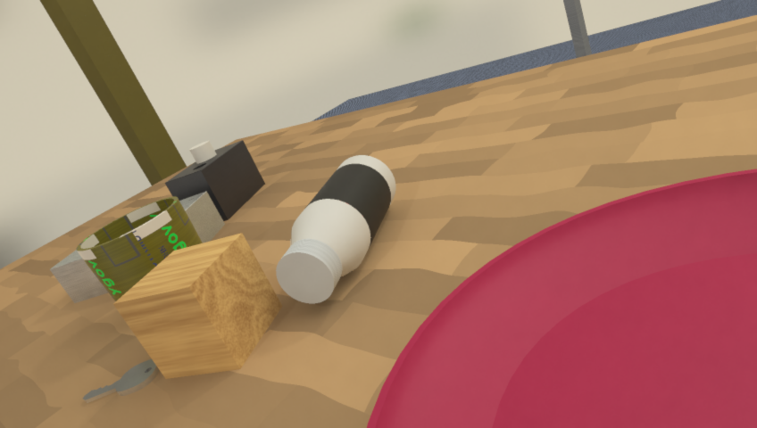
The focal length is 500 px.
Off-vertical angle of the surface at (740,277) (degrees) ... 90°
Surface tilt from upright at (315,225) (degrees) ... 65°
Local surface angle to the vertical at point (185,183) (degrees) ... 0°
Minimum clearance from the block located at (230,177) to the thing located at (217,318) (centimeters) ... 20 cm
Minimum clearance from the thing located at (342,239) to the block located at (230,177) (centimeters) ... 17 cm
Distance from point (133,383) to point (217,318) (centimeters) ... 7 cm
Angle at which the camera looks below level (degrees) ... 21°
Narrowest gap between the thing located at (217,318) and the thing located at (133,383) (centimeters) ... 1 cm
